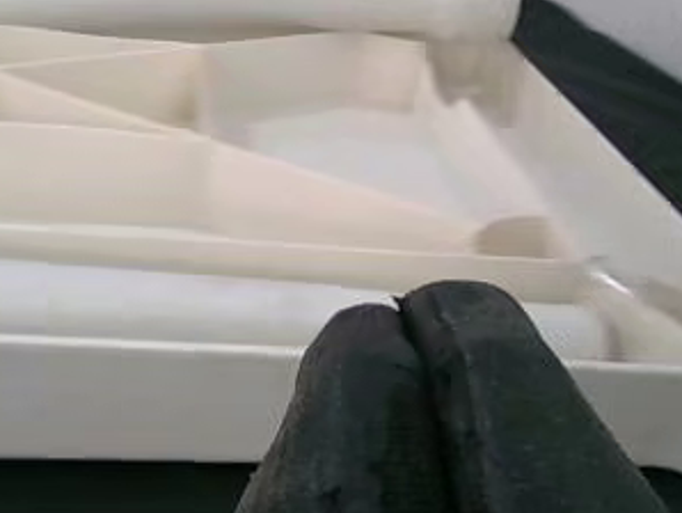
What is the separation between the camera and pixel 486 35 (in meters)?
0.41

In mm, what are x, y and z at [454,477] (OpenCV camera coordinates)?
(8, 16, 68)

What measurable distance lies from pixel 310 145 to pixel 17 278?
0.18 m

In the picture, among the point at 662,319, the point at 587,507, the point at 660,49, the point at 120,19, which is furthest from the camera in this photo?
the point at 660,49

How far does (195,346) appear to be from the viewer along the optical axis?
20.0 centimetres

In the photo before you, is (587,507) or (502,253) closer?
(587,507)

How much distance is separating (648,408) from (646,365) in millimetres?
12

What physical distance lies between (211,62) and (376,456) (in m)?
0.32

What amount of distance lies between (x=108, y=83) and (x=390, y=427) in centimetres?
29.3

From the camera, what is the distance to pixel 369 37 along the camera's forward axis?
40.9 cm

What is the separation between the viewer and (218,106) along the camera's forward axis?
1.214 ft

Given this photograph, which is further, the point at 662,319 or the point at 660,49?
the point at 660,49

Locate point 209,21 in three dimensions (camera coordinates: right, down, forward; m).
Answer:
(-0.057, -0.100, 0.389)

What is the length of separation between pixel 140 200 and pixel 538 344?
7.39 inches

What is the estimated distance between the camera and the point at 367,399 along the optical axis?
0.239 feet

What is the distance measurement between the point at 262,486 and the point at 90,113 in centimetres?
25.0

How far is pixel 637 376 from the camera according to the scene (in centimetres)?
22.4

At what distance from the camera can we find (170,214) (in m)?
0.26

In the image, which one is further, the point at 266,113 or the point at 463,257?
the point at 266,113

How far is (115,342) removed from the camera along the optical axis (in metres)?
0.20

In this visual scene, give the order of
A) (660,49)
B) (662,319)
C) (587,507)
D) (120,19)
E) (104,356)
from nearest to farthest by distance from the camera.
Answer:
(587,507), (104,356), (662,319), (120,19), (660,49)

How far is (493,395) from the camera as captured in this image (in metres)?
0.07

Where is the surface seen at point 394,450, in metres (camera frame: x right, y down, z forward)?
(0.004, 0.015, 0.069)
